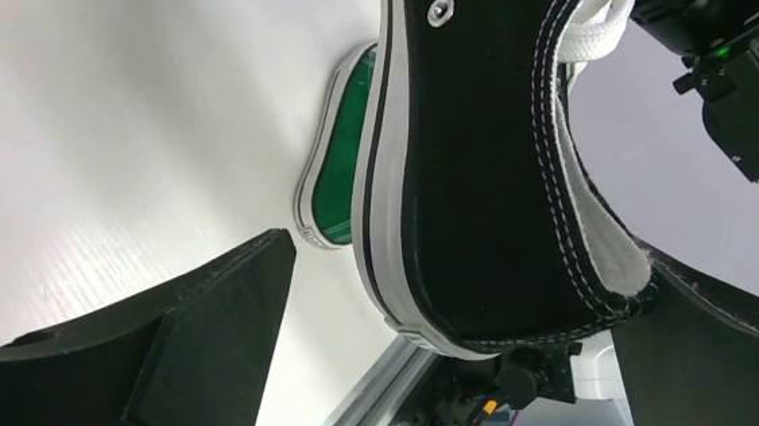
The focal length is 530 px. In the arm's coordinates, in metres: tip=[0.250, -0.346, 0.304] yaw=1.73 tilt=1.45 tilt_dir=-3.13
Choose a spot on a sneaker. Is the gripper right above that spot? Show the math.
Sneaker: at (456, 287)
Where the gripper would land: (87, 355)
Gap right in the image ≈ -0.005 m, ignoring height (the point only appears right of the landing spot because of the viewpoint)
Gap up in the image ≈ -0.016 m, ignoring height (the point only appears above the landing spot because of the viewpoint)
Image right, in the arm's axes = (cos(yaw), sin(yaw)) = (cos(1.73), sin(1.73)) = (-0.159, 0.987)
Image up, in the arm's axes = (-sin(yaw), cos(yaw)) = (-0.987, -0.159)
Move = gap right × image right + gap up × image up = -0.005 × (-0.159, 0.987) + (-0.016) × (-0.987, -0.159) = (0.017, -0.002) m
Goal = tip + move = (0.250, -0.346) + (0.017, -0.002) = (0.267, -0.348) m
Distance to move = √(0.017² + (-0.002)²) = 0.017 m
Lined up (within 0.02 m)? 0.017 < 0.02, so yes
